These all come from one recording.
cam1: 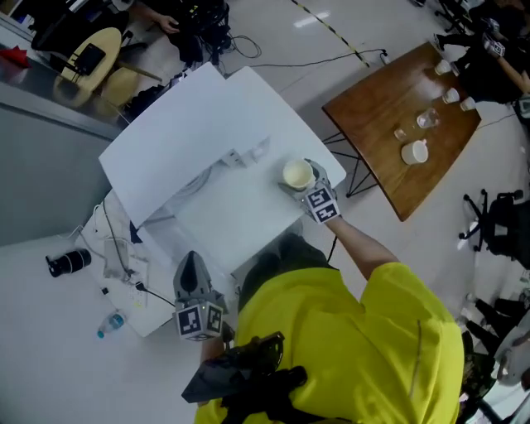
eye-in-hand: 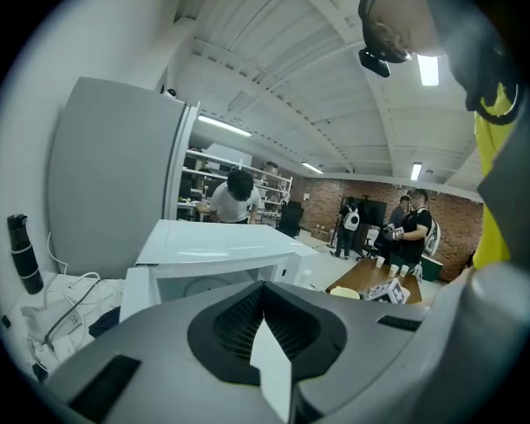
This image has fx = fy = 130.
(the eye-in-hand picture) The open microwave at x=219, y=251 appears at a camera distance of twenty-seven centimetres.
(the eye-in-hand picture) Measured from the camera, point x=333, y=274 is two hundred thirty centimetres away.
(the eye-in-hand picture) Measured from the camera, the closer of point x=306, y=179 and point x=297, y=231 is point x=297, y=231.
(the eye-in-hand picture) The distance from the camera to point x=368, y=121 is one hundred seventy-seven centimetres.
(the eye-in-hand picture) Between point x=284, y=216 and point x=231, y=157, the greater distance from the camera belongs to point x=231, y=157.
